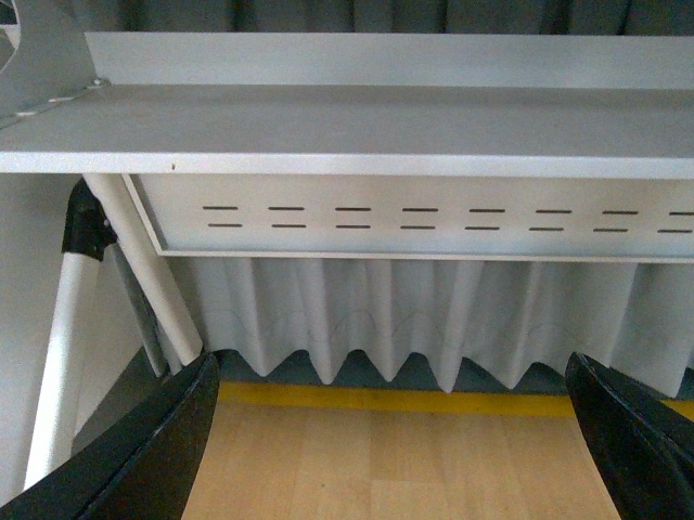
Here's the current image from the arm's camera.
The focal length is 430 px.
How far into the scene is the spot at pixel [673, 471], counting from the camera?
Approximately 7.0 cm
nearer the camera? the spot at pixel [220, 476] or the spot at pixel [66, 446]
The spot at pixel [66, 446]
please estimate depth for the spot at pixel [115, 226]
Approximately 53.0 cm
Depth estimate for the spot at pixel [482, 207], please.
Approximately 53.3 cm
